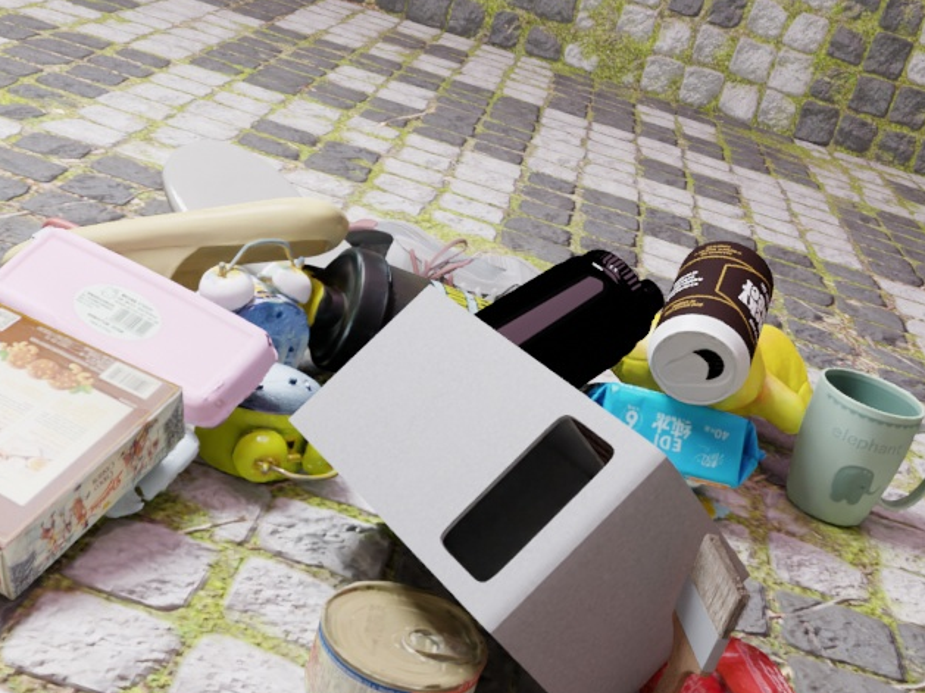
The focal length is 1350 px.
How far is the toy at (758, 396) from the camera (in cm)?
109.4
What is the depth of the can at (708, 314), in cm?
97.2
